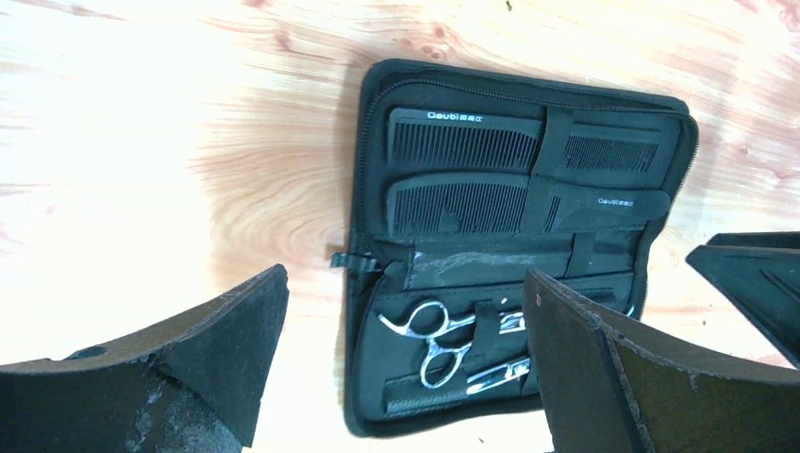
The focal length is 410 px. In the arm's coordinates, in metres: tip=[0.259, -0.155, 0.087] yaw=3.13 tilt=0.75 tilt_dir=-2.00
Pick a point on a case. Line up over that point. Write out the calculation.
Case: pixel (521, 170)
Where the gripper would land: (356, 235)
Offset right in the picture: about 0.095 m
Offset up in the picture: about 0.033 m
Picture right, in the arm's axes = (cos(yaw), sin(yaw)) = (cos(3.13), sin(3.13)) = (-1.000, 0.012)
Picture up, in the arm's axes = (-sin(yaw), cos(yaw)) = (-0.012, -1.000)
Move = offset right * picture right + offset up * picture up = 0.095 * (-1.000, 0.012) + 0.033 * (-0.012, -1.000) = (-0.095, -0.032) m
Goal = tip + move = (0.259, -0.155) + (-0.095, -0.032) = (0.164, -0.187) m
Length of the move = sqrt((-0.095)^2 + (-0.032)^2) = 0.100 m
Lined up to begin with (within 0.02 m)? 0.100 >= 0.02, so no
